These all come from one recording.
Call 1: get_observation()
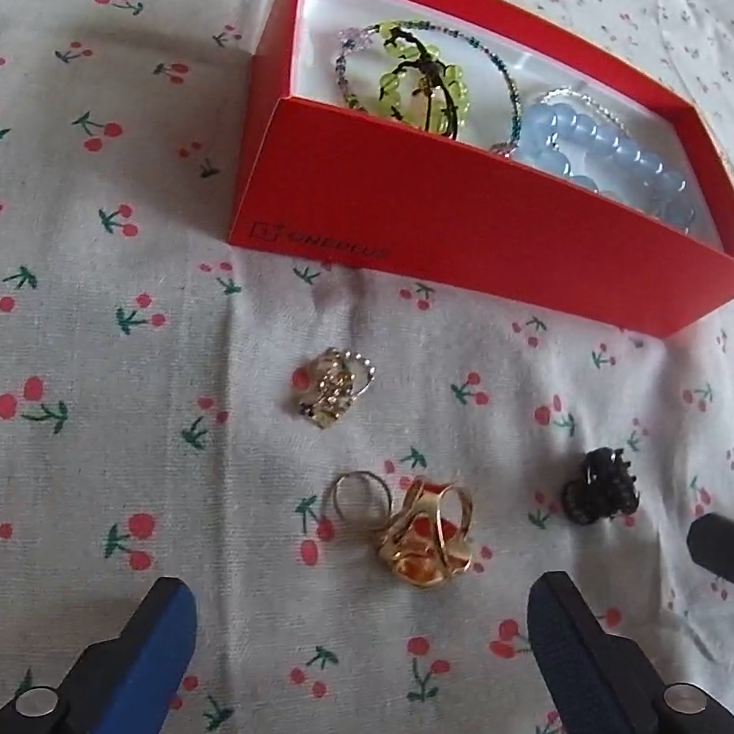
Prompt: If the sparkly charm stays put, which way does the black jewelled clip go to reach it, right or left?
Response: left

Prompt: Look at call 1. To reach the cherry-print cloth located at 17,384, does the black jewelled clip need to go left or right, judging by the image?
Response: left

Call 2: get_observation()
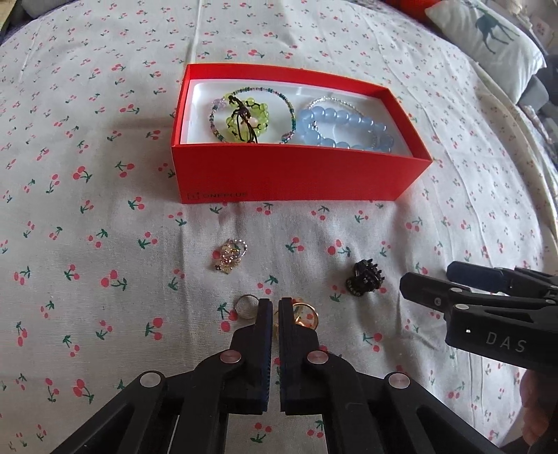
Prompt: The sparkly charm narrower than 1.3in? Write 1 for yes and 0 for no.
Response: 1

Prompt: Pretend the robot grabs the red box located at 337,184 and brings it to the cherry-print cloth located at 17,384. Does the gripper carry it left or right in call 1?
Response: left

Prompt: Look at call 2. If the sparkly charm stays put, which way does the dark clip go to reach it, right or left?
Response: left

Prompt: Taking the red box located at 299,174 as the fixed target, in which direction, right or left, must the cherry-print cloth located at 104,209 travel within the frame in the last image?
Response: right

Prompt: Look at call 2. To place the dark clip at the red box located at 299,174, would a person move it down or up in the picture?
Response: up

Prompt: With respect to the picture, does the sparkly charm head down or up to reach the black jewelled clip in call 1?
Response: down

